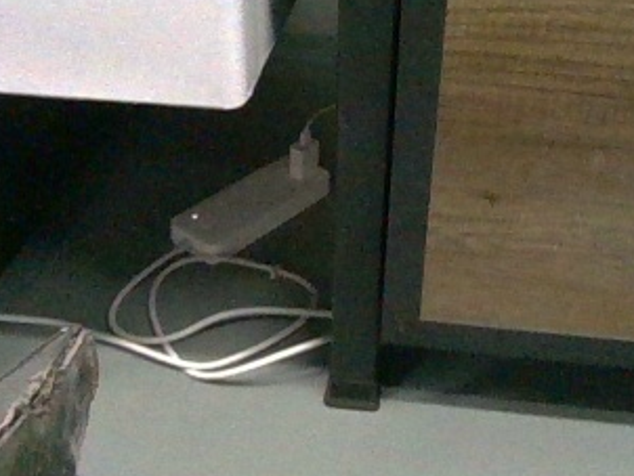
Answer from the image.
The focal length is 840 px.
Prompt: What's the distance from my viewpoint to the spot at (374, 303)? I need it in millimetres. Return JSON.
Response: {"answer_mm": 733}

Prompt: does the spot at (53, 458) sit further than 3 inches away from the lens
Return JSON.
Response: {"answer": true}

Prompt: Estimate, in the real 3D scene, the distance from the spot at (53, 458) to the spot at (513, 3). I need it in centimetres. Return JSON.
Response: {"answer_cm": 51.1}

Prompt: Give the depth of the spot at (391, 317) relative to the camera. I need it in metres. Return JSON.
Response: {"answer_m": 0.733}

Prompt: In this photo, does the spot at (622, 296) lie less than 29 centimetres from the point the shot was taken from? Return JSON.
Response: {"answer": false}

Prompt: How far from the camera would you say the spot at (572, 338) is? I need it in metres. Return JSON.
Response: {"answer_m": 0.706}

